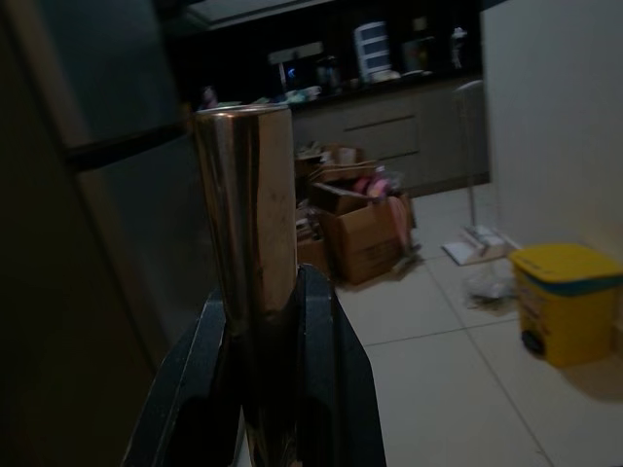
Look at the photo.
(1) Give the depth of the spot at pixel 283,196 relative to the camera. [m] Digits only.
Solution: 0.068
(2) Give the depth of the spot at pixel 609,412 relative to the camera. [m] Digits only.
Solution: 0.829
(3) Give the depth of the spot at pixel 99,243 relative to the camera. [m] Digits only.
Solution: 0.652
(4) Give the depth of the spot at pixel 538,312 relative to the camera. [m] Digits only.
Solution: 0.959
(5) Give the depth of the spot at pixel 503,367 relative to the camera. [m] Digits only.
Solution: 1.000
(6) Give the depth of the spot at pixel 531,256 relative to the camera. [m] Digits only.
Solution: 1.004
